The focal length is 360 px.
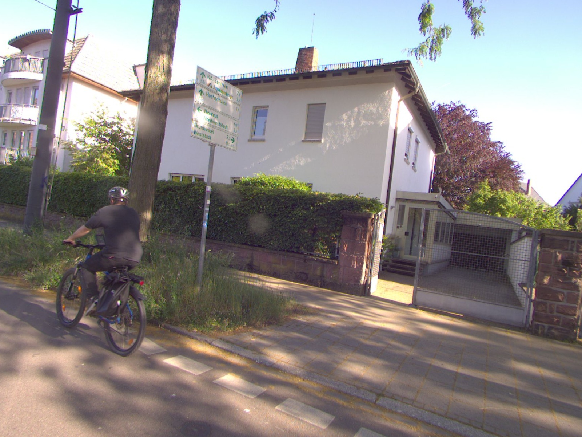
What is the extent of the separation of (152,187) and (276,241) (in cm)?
338

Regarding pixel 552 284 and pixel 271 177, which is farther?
pixel 271 177

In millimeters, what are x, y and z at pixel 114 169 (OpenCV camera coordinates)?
(-9098, -2428, 18846)

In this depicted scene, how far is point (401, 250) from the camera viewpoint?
568 inches

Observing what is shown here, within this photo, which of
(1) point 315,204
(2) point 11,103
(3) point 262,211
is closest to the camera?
(1) point 315,204

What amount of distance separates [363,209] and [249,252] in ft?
10.6

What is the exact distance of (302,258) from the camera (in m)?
8.55

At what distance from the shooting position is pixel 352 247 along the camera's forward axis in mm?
7964

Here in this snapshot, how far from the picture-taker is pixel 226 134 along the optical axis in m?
5.91

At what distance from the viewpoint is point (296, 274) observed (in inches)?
340

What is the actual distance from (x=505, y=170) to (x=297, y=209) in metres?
41.8

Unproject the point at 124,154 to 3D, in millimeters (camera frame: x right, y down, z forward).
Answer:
(-9488, -3491, 20915)

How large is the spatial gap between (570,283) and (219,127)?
6.39 meters

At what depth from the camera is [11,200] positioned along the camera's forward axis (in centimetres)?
1578

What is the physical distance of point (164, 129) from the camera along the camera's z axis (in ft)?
22.2

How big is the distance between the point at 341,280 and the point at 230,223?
3.44 meters

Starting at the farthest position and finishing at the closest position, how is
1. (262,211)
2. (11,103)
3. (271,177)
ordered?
(11,103)
(271,177)
(262,211)

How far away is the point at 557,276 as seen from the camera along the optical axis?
6.08m

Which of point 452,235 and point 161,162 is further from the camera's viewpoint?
point 452,235

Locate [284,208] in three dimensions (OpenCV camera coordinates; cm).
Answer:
(-15, -23, 897)

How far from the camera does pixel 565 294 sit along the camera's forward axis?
5991mm

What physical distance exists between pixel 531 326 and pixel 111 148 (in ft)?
66.0

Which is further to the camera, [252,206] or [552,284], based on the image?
[252,206]
